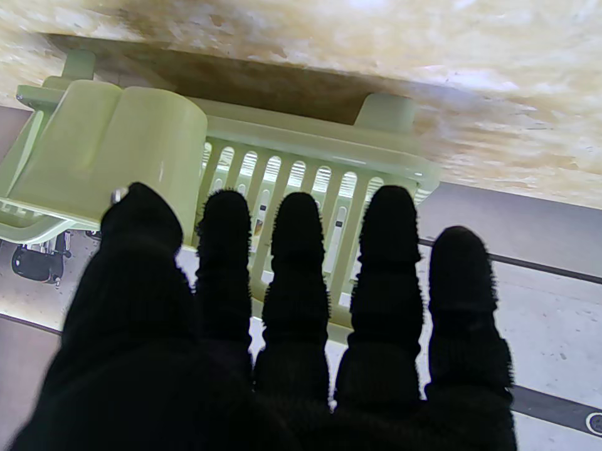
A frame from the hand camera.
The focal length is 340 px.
distance camera to the rack at 303,150: 26.0 centimetres
the rack at 303,150 ↔ the point at 145,148 distance: 10.8 centimetres
the point at 543,69 camera range: 19.0 centimetres
the point at 588,117 camera depth: 22.4 centimetres
the point at 589,163 depth estimate: 29.3 centimetres
true distance the point at 543,69 to the point at 589,163: 15.9 centimetres
